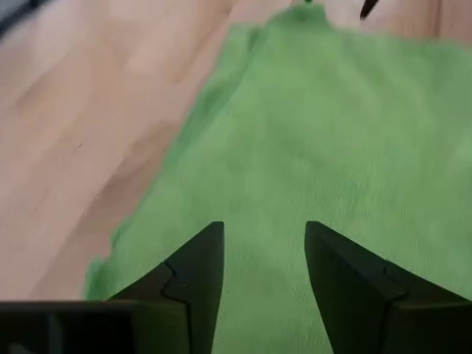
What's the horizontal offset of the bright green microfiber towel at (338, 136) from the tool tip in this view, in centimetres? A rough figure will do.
6 centimeters right
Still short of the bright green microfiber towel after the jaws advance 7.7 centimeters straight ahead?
yes
